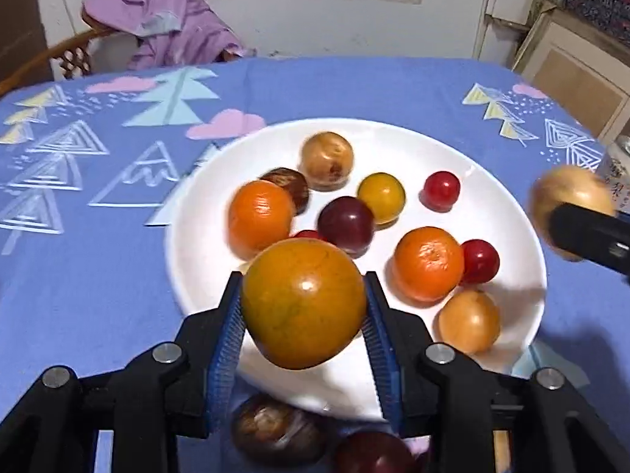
Could you tell me the width of the orange fruit at pixel (305, 302)?

36 millimetres

Is it the orange fruit at pixel (305, 302) or the white plate at pixel (509, 216) that's farther from the camera?

the white plate

The wooden chair at pixel (64, 58) is how far from the camera?

838 millimetres

Tell me the distance from the camera to the purple garment at pixel (168, 24).

857 millimetres

